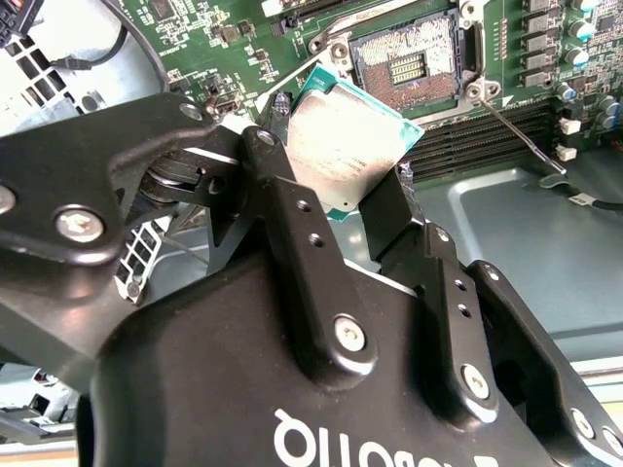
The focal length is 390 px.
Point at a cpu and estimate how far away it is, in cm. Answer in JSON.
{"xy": [343, 145], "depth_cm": 14.7}
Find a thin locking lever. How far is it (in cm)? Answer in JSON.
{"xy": [533, 148], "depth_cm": 20.4}
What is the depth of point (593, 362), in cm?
16.7
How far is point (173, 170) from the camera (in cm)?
10.8
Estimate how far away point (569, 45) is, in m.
0.212
